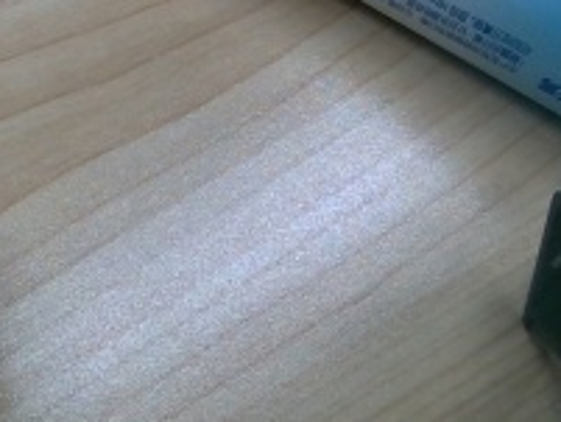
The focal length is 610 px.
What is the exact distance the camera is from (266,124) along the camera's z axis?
114 millimetres

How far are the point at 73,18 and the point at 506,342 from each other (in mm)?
100

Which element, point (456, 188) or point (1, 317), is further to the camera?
point (456, 188)

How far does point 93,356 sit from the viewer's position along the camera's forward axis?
0.093m

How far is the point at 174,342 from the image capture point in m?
0.096

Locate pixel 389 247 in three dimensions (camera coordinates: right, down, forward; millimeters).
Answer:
(18, 6, 108)

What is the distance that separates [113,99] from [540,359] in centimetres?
8.7

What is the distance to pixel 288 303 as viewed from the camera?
3.99 inches

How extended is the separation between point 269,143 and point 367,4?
0.131 ft

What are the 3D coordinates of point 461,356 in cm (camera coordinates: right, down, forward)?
(2.9, 2.4, 10.2)

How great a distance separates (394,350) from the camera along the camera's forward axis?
10.1 centimetres

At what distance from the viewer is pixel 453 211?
11.3 cm

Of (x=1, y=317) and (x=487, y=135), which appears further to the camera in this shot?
(x=487, y=135)

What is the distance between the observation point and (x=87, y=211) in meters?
0.103

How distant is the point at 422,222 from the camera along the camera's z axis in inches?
4.37

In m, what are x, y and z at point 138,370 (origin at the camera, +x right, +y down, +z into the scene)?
(-0.023, 0.025, 0.093)

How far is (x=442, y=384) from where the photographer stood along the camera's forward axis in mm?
100

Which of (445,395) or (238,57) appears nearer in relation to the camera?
(445,395)

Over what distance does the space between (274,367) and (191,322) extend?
0.60 inches

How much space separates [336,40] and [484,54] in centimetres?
2.8
